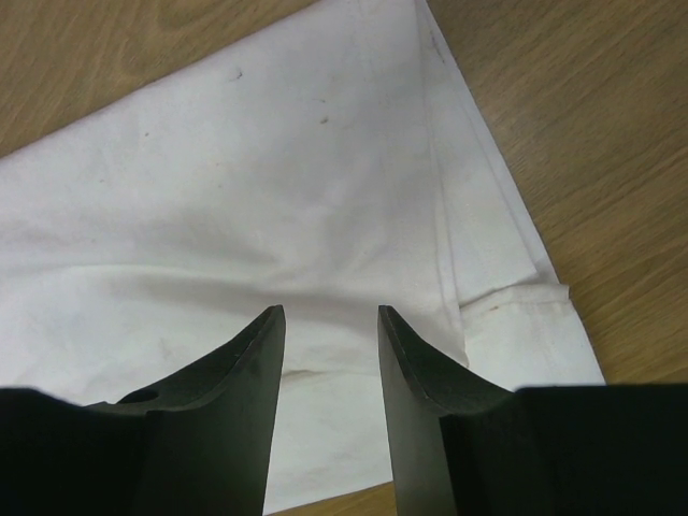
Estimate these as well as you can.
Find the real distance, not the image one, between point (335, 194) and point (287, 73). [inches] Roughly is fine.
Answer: 2 in
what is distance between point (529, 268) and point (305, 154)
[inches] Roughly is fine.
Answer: 4 in
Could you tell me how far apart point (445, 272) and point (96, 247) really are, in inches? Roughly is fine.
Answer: 6 in
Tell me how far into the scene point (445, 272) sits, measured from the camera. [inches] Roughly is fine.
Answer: 8 in
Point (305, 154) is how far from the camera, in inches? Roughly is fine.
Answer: 7 in
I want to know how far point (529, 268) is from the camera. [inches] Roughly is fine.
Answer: 8 in
